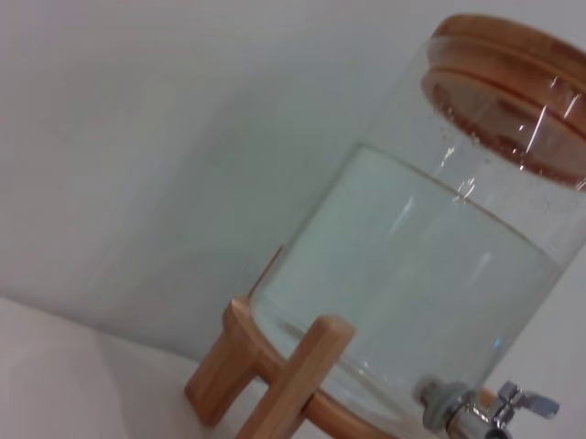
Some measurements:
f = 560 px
**What distance is the spot at (550, 353) from the camera at? Answer in centimetres.**
69.8 cm.

**At what distance from the camera does the spot at (393, 421) appear? Answer in centimetres.**
31.4 cm.

**Check whether the distance from the camera to the spot at (400, 34) is below 30 cm. Write 1 for yes and 0 for no.**
0

